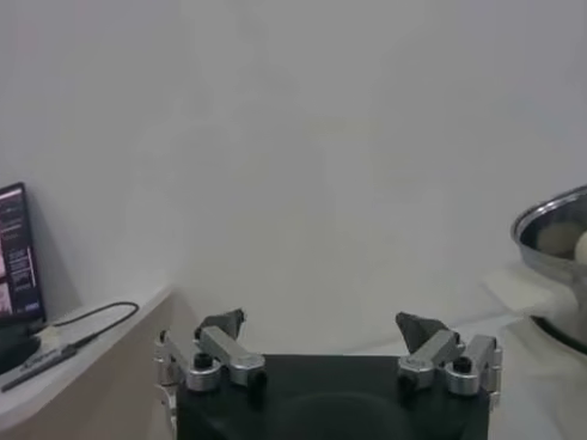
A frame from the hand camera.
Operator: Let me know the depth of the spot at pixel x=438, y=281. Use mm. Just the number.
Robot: 644
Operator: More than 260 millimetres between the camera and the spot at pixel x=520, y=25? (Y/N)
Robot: Y
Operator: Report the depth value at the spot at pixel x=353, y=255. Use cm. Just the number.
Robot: 66
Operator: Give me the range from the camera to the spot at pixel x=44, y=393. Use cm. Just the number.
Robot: 41
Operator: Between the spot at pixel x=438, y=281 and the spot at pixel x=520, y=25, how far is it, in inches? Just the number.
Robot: 16
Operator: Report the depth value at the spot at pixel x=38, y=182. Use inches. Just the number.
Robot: 30
